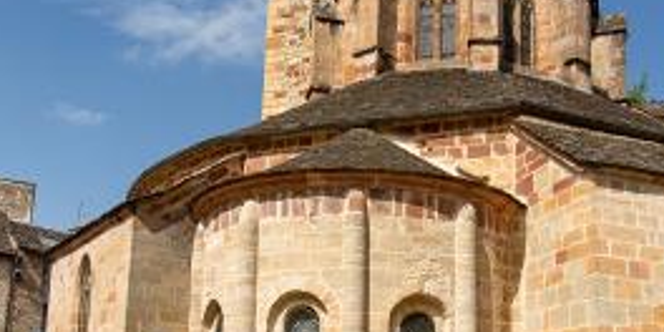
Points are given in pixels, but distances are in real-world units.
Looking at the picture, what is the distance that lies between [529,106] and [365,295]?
3749 mm

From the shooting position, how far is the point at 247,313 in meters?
9.58

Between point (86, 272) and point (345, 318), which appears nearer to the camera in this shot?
point (345, 318)

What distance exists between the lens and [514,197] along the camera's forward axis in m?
10.8

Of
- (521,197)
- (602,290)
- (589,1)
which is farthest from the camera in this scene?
(589,1)

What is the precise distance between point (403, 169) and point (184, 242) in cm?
407

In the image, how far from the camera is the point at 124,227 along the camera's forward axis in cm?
1218

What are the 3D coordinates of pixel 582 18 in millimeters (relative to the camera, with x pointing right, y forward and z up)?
(4964, 16354, 2905)

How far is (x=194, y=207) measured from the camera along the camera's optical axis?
11015mm

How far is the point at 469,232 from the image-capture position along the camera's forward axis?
32.5 feet

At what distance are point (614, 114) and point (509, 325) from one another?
5.12 m

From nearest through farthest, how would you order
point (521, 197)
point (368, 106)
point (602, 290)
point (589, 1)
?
point (602, 290) → point (521, 197) → point (368, 106) → point (589, 1)

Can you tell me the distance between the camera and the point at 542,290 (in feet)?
33.3

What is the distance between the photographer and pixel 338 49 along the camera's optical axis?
18.1 meters

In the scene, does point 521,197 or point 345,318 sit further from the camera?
point 521,197

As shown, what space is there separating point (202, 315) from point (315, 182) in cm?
245

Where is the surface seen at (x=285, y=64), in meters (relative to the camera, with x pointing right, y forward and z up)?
(-1.25, 23.44, 2.82)

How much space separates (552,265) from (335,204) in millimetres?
2791

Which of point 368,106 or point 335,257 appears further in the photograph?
point 368,106

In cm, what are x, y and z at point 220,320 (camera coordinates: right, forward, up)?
(-139, 1049, -195)

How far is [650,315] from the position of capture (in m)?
9.37

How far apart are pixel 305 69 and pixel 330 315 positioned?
47.3ft

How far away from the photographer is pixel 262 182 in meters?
9.84
